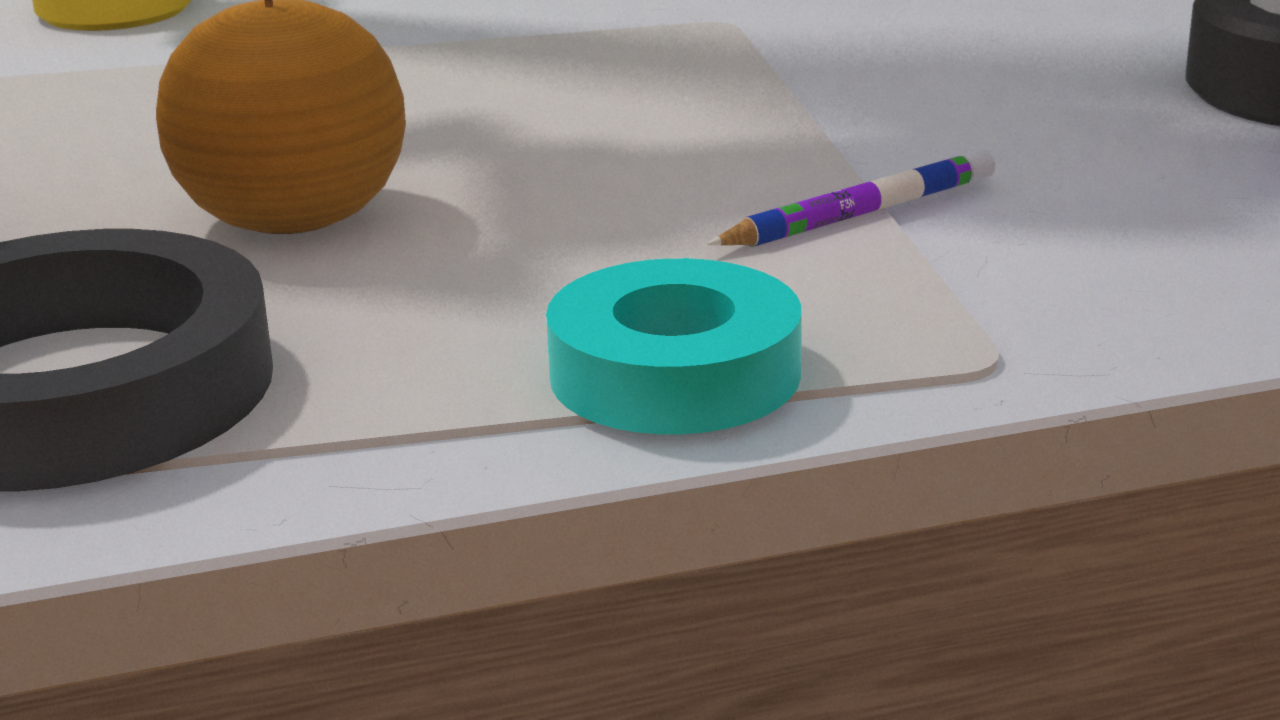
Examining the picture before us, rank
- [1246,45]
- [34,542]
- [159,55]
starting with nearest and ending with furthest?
[34,542], [1246,45], [159,55]

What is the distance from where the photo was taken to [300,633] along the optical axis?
44.0cm

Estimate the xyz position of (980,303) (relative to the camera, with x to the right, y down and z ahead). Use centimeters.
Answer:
(9.8, -1.6, 53.9)

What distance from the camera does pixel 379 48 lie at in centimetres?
57.8

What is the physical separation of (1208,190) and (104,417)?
36.0cm

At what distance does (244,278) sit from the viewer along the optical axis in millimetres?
502

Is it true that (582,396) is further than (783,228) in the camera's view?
No

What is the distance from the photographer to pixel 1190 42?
0.692 meters

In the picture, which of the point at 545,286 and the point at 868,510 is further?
the point at 545,286

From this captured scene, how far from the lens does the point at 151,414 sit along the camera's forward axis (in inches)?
17.93

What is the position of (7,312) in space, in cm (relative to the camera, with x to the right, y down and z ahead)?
(-17.6, -1.3, 52.2)

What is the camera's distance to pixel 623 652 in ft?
4.648

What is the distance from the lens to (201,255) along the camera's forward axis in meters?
0.517

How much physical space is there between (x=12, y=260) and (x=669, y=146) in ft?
0.766

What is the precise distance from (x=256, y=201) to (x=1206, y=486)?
1221mm

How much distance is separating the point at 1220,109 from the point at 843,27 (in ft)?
0.560

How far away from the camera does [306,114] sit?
55.0 centimetres
